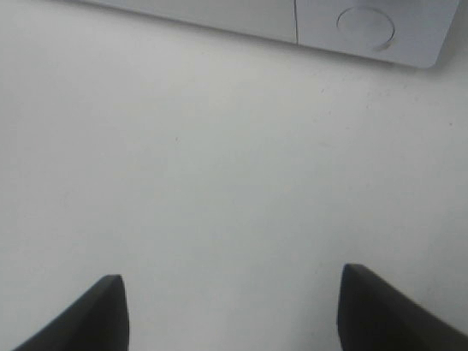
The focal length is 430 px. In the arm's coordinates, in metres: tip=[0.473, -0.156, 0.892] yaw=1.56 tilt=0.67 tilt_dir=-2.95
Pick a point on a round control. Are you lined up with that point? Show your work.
Round control: at (365, 26)
Where the gripper would land if it went straight down: (254, 309)
Offset right in the image ≈ 0.078 m
Offset up in the image ≈ 0.177 m
Image right, in the arm's axes = (cos(yaw), sin(yaw)) = (cos(1.56), sin(1.56)) = (0.011, 1.000)
Image up, in the arm's axes = (-sin(yaw), cos(yaw)) = (-1.000, 0.011)
Move = offset right × image right + offset up × image up = 0.078 × (0.011, 1.000) + 0.177 × (-1.000, 0.011) = (-0.176, 0.080) m
Goal = tip + move = (0.473, -0.156) + (-0.176, 0.080) = (0.297, -0.076) m
Length of the move = √((-0.176)² + 0.080²) = 0.193 m
Lined up (within 0.02 m)? 0.193 ≥ 0.02, so no
